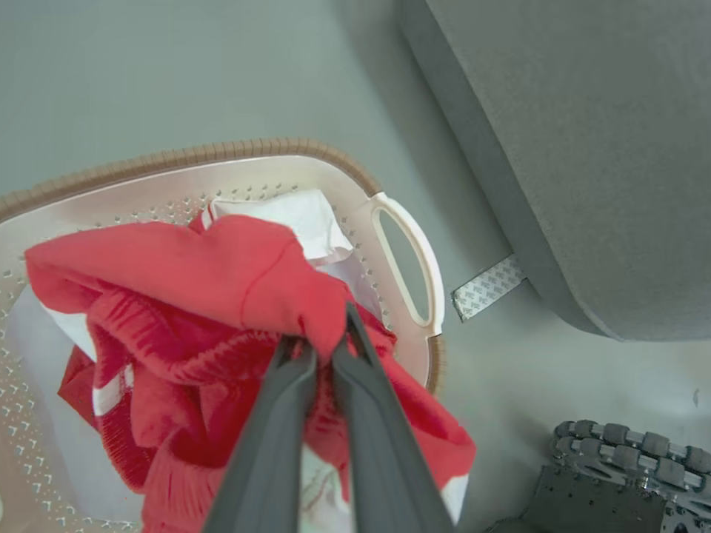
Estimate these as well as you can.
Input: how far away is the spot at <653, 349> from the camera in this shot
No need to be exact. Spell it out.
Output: sixty-three centimetres
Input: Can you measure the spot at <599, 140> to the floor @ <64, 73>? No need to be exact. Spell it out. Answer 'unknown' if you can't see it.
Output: fifty-two centimetres
